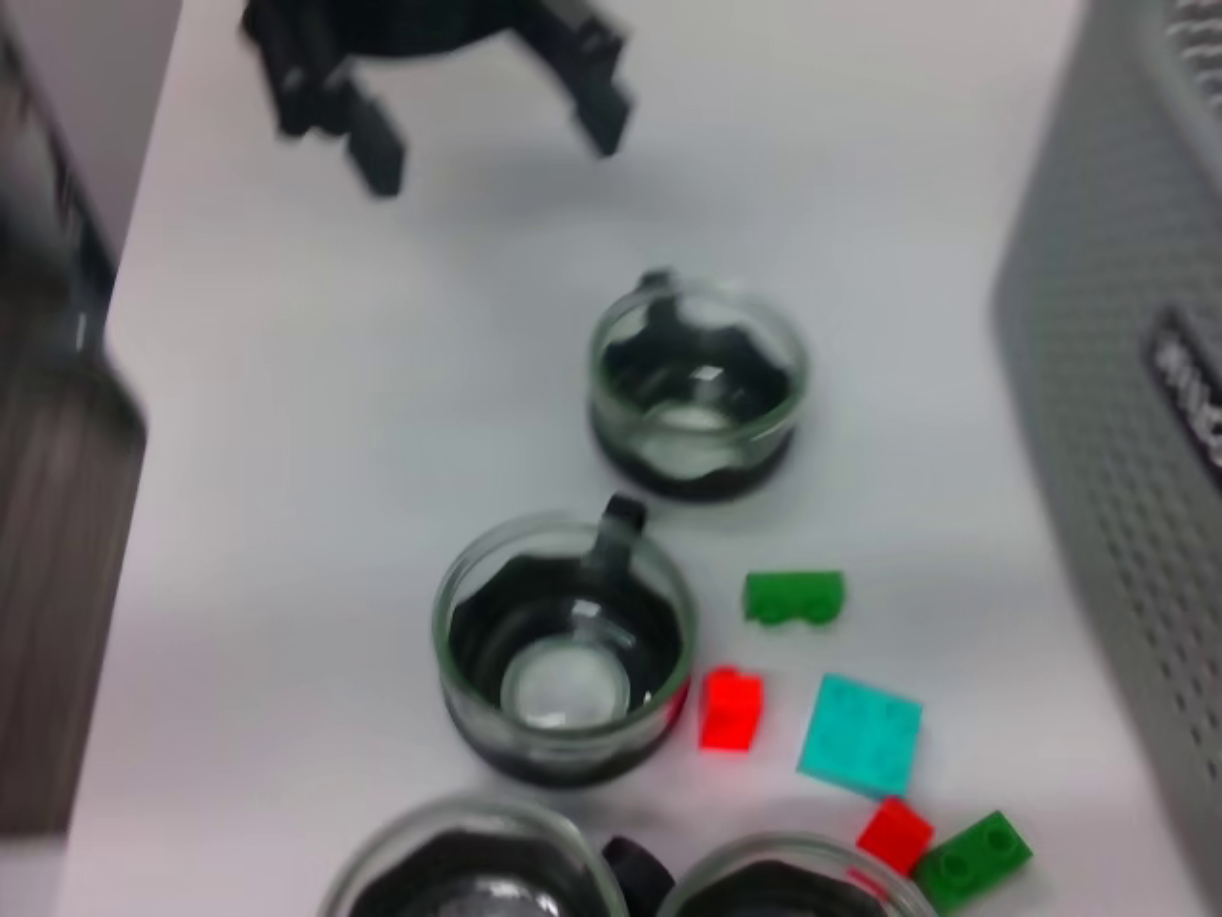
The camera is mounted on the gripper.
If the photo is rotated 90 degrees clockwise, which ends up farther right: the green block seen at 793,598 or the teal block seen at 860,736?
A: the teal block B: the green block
B

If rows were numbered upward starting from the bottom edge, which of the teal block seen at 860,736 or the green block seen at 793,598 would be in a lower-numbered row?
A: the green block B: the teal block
B

